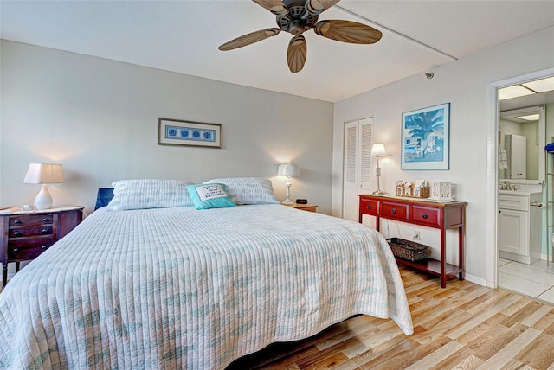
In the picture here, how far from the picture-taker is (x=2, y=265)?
2.53m

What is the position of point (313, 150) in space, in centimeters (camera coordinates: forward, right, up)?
(442, 64, 60)

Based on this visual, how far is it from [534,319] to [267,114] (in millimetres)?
3632

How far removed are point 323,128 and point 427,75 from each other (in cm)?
177

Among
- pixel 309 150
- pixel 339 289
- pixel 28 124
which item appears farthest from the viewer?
pixel 309 150

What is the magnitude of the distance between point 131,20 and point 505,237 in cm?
499

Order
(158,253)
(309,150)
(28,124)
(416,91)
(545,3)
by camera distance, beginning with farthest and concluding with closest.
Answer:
1. (309,150)
2. (416,91)
3. (28,124)
4. (545,3)
5. (158,253)

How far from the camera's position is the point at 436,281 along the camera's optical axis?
268 centimetres

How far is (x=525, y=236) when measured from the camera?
10.5 feet

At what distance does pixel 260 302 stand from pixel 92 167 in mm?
2747

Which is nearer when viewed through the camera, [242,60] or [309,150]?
[242,60]

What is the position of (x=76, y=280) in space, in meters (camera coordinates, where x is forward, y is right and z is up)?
(0.93, -0.74, -0.35)

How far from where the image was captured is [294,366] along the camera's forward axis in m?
1.47

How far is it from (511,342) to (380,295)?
0.97 metres

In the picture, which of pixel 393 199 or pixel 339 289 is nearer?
pixel 339 289

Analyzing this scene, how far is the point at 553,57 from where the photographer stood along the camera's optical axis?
85.6 inches

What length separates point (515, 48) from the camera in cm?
238

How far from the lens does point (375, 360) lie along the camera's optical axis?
1.51 metres

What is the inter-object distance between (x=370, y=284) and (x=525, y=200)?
3.00 m

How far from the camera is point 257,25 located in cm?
225

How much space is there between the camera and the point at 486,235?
2584mm

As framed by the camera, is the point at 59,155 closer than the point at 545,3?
No

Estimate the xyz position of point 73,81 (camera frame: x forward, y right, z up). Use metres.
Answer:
(2.80, -2.27, 1.15)
